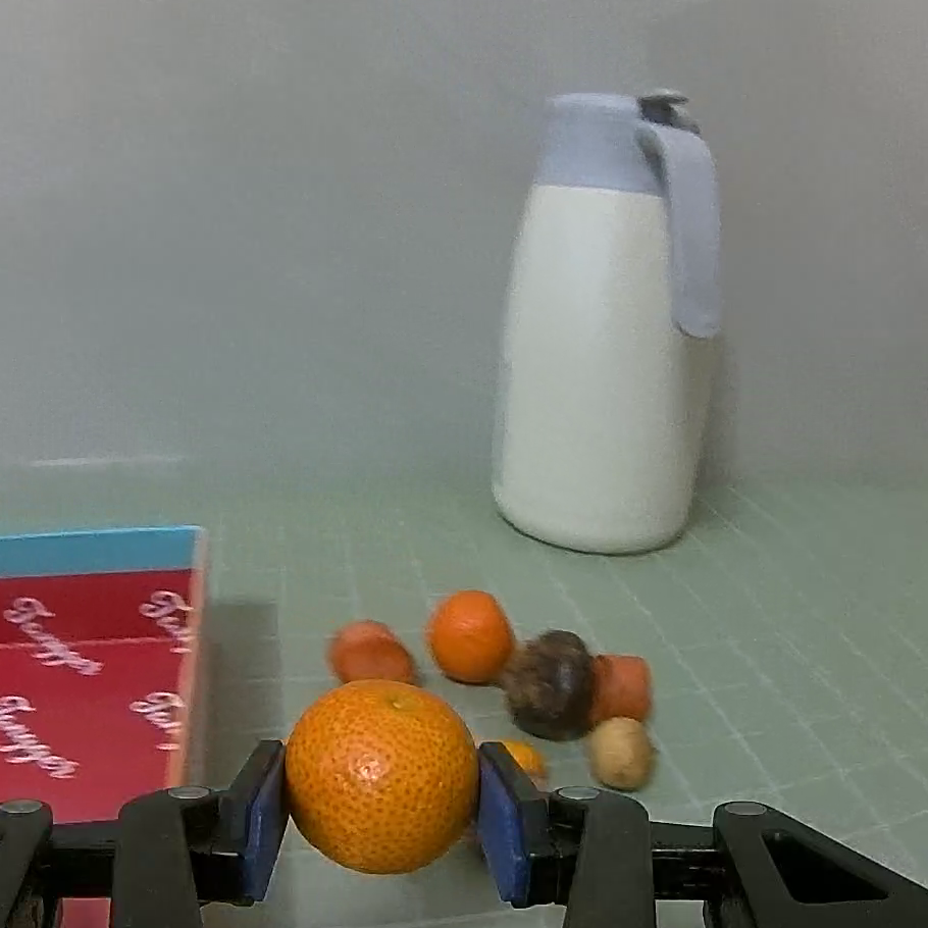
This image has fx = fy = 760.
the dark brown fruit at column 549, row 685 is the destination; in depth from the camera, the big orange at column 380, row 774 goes farther
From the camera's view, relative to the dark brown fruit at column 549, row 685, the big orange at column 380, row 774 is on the left.
